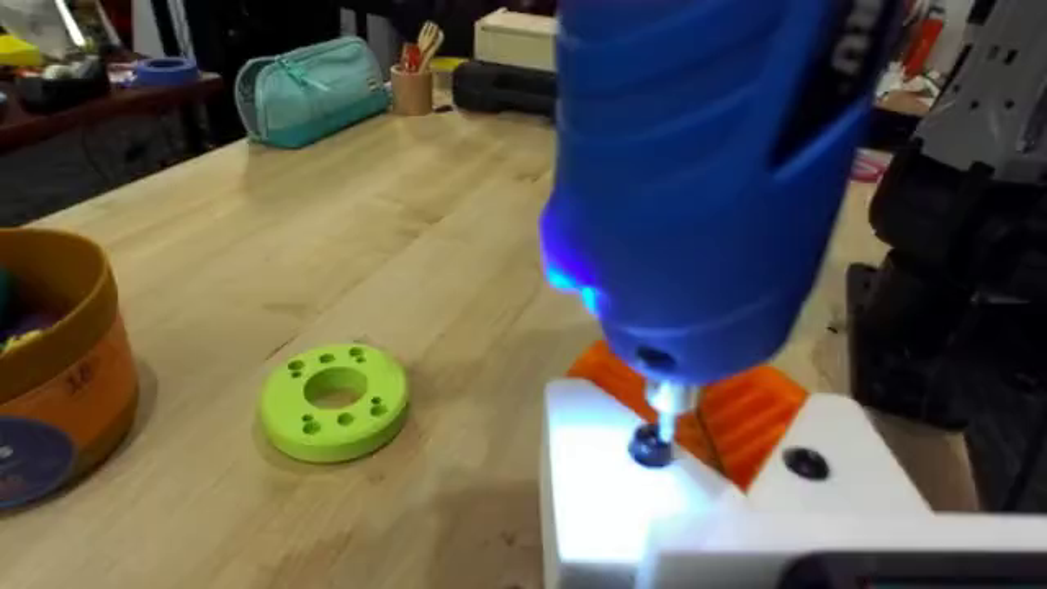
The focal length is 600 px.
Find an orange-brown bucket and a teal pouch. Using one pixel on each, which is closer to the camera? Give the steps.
Orange-brown bucket: pixel (59, 368), depth ≈ 28.4 cm
Teal pouch: pixel (311, 85), depth ≈ 71.5 cm
Compare the depths: 28.4 < 71.5
Closer: orange-brown bucket
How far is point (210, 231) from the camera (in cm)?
54.5
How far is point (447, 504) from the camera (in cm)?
32.2
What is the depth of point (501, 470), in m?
0.344
